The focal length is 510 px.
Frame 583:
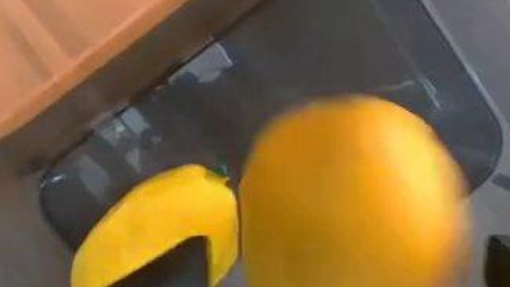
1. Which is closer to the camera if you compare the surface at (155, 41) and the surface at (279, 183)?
the surface at (279, 183)
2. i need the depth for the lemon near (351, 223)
approx. 121mm
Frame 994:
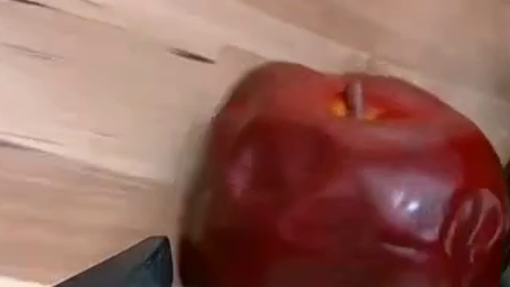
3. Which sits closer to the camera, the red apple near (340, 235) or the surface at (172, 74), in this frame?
the red apple near (340, 235)
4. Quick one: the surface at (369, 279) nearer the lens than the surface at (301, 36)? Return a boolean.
true
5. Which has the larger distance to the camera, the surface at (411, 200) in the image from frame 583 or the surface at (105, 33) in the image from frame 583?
the surface at (105, 33) in the image from frame 583
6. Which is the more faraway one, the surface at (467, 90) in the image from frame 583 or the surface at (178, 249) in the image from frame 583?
the surface at (467, 90) in the image from frame 583
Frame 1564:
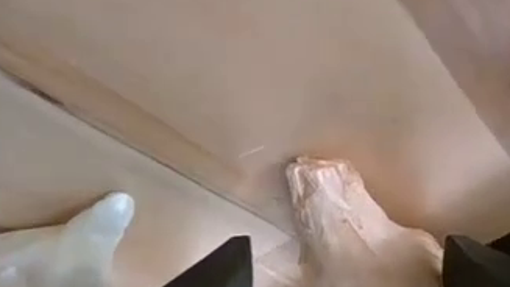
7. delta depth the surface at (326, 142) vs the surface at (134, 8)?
approx. 25mm
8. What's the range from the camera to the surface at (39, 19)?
approx. 75mm
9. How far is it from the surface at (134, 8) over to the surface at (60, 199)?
approx. 47mm
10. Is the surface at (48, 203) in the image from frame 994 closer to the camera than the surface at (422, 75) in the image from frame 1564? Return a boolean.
false
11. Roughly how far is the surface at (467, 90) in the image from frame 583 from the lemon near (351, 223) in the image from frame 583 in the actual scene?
approx. 121mm
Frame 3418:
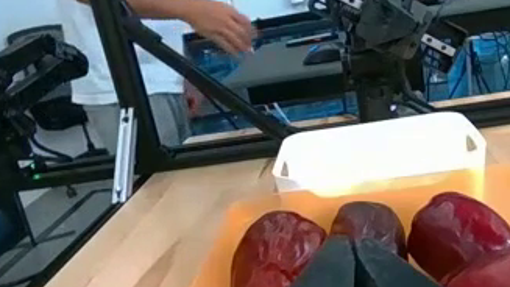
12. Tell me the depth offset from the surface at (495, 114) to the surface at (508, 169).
approx. -310mm
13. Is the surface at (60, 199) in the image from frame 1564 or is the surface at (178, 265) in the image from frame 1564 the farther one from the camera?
the surface at (178, 265) in the image from frame 1564
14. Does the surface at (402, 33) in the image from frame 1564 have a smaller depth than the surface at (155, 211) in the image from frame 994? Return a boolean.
true
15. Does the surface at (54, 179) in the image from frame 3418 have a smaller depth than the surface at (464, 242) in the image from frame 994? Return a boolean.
false
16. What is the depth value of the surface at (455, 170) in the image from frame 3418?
approx. 418mm
